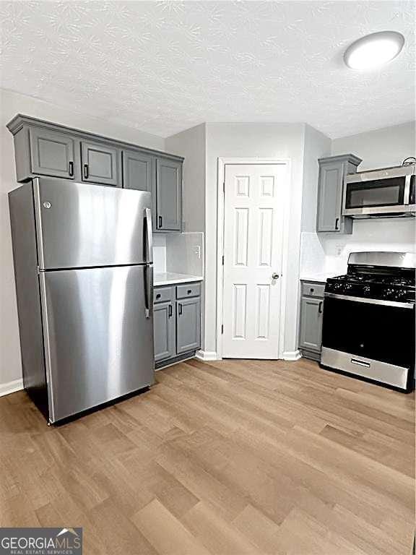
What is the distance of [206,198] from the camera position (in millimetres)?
3264

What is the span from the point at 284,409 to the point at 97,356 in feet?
5.02

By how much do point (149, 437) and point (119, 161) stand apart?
7.90 ft

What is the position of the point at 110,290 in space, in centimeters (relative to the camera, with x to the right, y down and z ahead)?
(-74, 10, 232)

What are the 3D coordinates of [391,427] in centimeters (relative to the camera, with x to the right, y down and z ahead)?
(133, 109, 220)

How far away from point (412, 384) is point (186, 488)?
7.33 ft

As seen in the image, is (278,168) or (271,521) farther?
(278,168)

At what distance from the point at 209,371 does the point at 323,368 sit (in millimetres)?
1222

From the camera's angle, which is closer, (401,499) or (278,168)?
(401,499)

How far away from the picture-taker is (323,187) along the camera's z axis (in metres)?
3.41

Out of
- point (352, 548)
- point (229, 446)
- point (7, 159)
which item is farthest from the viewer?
point (7, 159)

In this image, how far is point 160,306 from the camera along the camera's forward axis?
301 centimetres

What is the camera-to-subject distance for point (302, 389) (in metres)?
2.73

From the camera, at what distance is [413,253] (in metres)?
3.08

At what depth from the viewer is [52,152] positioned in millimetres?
2475

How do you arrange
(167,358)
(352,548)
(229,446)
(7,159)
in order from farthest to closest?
(167,358), (7,159), (229,446), (352,548)

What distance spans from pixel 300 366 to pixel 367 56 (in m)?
2.72

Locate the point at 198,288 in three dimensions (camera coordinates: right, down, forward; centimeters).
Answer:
(-10, 13, 338)

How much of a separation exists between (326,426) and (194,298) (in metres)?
1.75

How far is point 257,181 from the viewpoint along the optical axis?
319cm

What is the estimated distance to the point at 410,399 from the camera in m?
2.61

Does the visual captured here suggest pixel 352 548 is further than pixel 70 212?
No

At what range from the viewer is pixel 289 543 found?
1.34m
